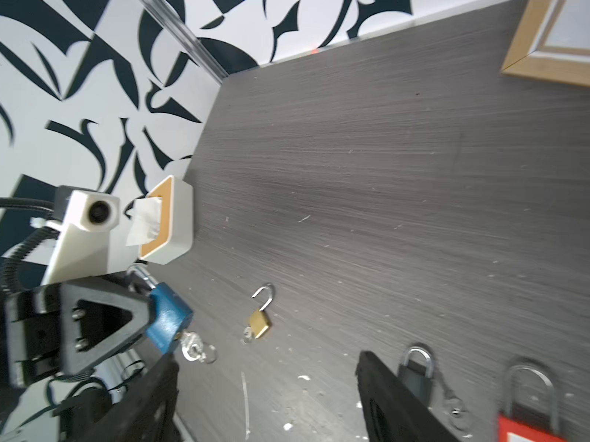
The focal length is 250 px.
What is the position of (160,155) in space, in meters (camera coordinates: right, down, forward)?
(-0.388, -0.174, 0.674)

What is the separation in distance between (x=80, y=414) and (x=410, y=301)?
19.68 inches

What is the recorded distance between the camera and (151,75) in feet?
2.037

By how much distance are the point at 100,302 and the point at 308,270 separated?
26.3cm

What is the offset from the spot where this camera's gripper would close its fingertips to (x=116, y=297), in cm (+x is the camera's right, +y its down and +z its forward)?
(-12.3, 0.2, 7.8)

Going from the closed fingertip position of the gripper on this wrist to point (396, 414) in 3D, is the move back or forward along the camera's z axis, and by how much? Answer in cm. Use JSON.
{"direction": "back", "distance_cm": 2.4}

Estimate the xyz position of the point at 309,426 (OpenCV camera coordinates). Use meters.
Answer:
(0.016, 0.239, 0.307)

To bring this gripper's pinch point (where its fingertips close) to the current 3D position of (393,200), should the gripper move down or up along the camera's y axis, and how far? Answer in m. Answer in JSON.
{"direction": "up", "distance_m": 0.077}

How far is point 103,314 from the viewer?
185 mm

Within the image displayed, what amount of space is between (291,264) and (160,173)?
520mm

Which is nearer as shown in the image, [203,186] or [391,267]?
[391,267]

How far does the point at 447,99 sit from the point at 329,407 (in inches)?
15.77

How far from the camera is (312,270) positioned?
0.375 metres

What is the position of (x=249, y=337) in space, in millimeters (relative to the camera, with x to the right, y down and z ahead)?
(-74, 174, 386)

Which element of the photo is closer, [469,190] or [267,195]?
[469,190]

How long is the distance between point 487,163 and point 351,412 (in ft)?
1.012

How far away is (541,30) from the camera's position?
0.287 metres

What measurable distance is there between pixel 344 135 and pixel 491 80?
18.5cm

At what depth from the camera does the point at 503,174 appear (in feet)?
0.976

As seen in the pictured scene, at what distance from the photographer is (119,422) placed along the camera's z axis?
0.056 m

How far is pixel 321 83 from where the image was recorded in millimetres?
496

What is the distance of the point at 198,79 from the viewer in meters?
0.725

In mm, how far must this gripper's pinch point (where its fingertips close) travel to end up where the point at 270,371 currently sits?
306

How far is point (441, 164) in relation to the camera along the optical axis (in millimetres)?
333

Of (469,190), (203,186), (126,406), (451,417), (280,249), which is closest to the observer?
(126,406)

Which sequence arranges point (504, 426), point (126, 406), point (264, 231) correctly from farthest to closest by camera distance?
point (264, 231) > point (504, 426) > point (126, 406)

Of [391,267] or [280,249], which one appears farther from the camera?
[280,249]
